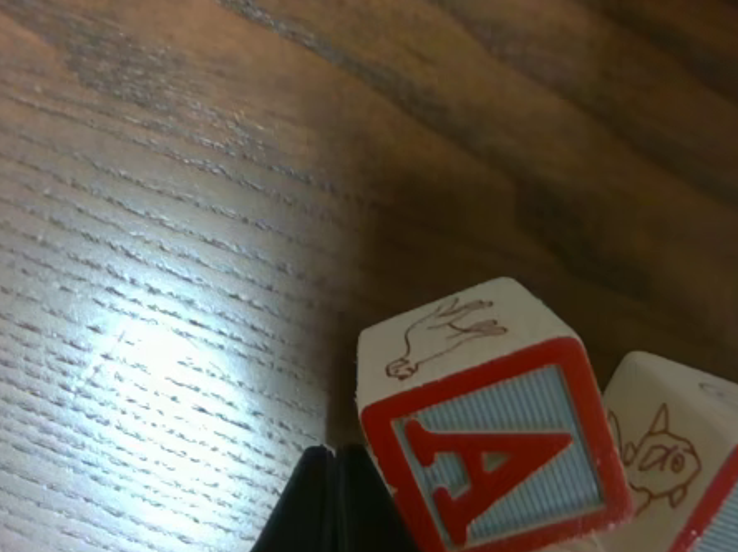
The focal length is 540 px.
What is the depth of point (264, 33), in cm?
8.5
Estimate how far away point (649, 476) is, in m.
0.08
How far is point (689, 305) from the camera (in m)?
0.09
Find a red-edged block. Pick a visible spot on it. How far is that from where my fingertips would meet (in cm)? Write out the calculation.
Where the fingertips would meet: at (325, 487), depth: about 9.5 cm
Red-edged block: at (443, 509), depth: about 7.4 cm
Forward = object depth - fingertip depth = 7.4 - 9.5 = -2.1 cm
Right of the fingertips: about 1.6 cm
Down from the fingertips: about -0.5 cm
Total distance = sqrt(forward^2 + right^2 + down^2) = sqrt((-2.1)^2 + 1.6^2 + (-0.5)^2) = 2.7 cm
